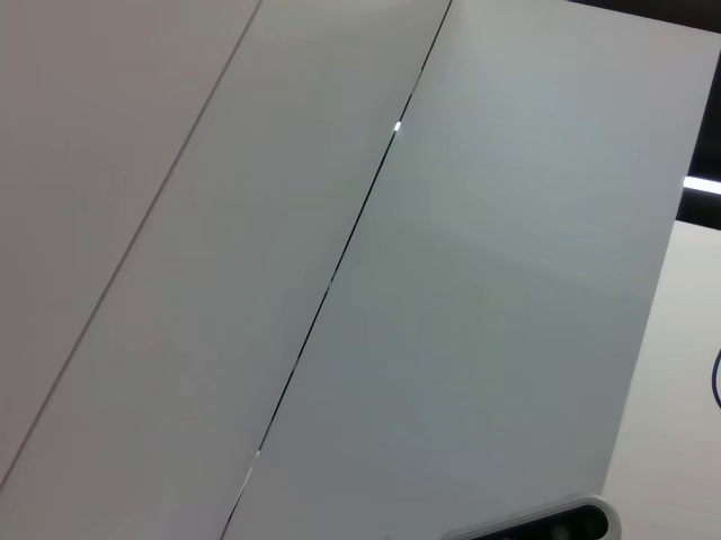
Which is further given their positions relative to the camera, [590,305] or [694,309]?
[694,309]

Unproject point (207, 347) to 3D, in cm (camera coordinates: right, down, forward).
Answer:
(-13.9, 7.1, 65.7)

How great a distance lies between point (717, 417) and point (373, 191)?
3.518 feet

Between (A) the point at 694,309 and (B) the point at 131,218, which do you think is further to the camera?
(A) the point at 694,309

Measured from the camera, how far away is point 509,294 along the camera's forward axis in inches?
34.21

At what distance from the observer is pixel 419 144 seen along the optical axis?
3.138 feet

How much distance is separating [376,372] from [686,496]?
1.332 metres

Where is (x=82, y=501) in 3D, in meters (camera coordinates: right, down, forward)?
(-0.212, 0.180, 0.544)

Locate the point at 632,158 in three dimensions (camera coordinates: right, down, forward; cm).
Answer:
(36.6, -15.1, 90.8)

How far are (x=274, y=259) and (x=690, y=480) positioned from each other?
1.432m

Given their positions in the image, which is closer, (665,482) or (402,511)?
(402,511)

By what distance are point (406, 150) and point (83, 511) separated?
615 mm

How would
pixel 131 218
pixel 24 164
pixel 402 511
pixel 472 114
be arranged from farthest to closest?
1. pixel 472 114
2. pixel 402 511
3. pixel 131 218
4. pixel 24 164

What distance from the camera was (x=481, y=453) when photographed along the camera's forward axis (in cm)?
81.0

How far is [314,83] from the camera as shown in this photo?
71.1 cm

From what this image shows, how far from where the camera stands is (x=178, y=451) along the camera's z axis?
661 millimetres

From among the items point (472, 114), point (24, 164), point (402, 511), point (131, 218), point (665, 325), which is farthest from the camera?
point (665, 325)

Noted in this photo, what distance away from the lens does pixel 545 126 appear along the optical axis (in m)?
0.939

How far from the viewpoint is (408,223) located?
0.920m

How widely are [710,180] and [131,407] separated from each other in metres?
2.009

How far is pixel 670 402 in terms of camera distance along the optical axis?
61.04 inches

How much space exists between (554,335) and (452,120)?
0.332 meters

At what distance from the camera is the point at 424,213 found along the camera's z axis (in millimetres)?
922
